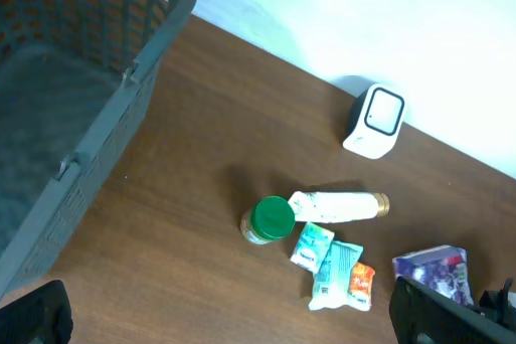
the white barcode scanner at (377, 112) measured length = 14.2 cm
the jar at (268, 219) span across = 6.1 cm
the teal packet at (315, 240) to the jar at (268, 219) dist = 11.4 cm
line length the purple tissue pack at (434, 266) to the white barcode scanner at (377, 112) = 30.6 cm
